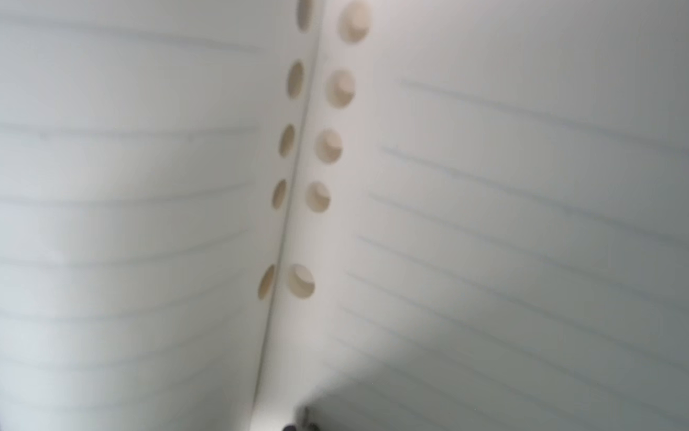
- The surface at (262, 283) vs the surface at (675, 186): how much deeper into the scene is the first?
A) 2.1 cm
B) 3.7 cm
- A
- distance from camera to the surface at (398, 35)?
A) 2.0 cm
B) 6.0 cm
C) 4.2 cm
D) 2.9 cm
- B
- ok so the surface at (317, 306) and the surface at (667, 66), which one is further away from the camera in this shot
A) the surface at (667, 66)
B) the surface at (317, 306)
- B
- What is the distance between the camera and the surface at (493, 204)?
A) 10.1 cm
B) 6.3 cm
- B
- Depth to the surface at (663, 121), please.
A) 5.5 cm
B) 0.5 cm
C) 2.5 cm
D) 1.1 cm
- A
